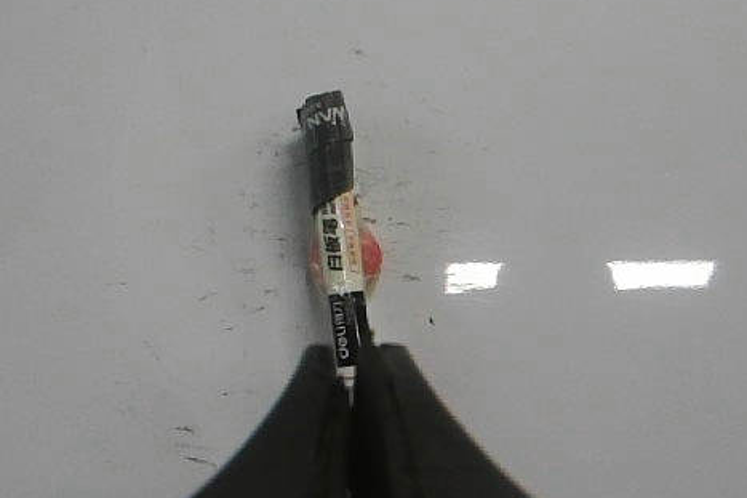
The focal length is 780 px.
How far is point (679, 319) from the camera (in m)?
0.322
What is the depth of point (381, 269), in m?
0.328
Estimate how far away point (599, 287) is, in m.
0.324
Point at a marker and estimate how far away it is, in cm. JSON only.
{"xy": [323, 120], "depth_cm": 30.3}
